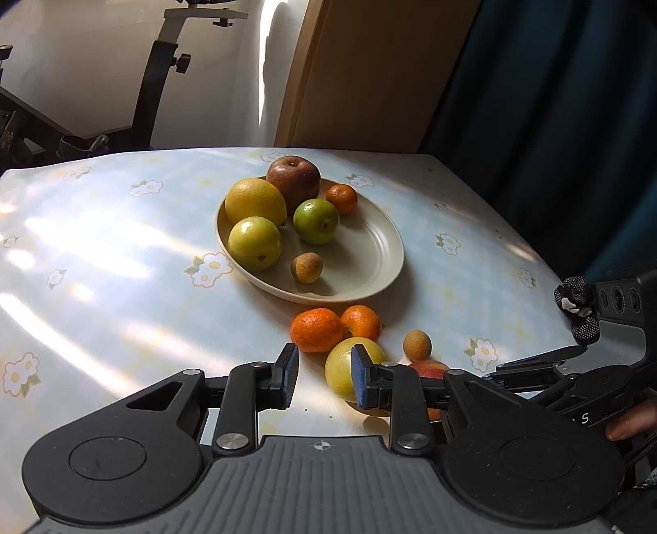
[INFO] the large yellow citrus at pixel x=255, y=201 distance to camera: 27.4 cm.
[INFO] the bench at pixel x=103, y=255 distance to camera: 24.2 cm.
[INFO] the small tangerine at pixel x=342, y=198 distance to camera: 35.2 cm.
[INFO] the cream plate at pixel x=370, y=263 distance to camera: 32.8 cm.
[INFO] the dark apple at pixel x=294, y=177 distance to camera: 30.6 cm.
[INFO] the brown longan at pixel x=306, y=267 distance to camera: 26.6 cm.
